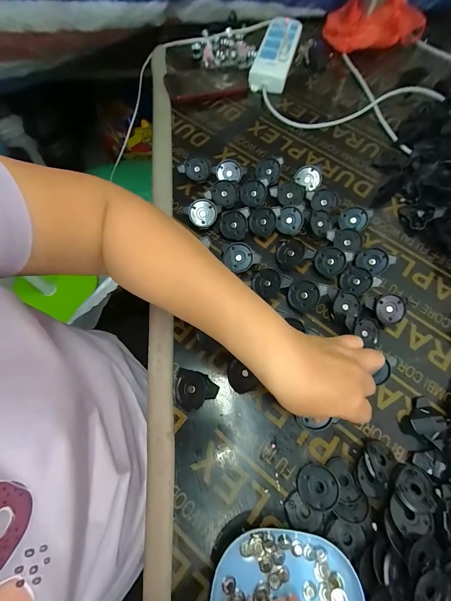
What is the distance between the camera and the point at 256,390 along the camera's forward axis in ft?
1.138

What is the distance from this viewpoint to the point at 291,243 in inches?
16.15

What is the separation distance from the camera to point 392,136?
544 mm

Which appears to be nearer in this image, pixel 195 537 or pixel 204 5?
pixel 195 537

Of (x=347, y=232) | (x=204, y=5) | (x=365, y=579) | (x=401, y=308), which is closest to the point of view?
(x=365, y=579)

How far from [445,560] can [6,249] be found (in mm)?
470

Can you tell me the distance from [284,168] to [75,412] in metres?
0.473

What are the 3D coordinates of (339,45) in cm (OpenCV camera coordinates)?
(26.4, -59.0, 63.0)

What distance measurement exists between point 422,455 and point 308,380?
214 millimetres

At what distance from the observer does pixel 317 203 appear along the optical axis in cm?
44.7

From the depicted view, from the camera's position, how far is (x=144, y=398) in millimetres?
379

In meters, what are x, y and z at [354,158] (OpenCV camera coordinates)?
(0.243, -0.269, 0.515)

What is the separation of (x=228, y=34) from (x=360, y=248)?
0.592 m

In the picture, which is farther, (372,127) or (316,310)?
(372,127)

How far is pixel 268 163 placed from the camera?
18.42 inches

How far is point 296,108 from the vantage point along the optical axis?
55.9 centimetres

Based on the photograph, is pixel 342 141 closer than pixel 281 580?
No

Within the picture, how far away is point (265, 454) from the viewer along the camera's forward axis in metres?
0.320

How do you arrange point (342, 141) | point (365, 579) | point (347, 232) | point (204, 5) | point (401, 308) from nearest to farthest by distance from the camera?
point (365, 579)
point (401, 308)
point (347, 232)
point (342, 141)
point (204, 5)

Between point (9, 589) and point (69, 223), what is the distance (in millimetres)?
252

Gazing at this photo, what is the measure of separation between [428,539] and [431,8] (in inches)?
43.77

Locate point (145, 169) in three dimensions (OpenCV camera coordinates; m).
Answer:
(-0.343, -0.564, 1.170)

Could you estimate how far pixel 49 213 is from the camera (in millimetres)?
238
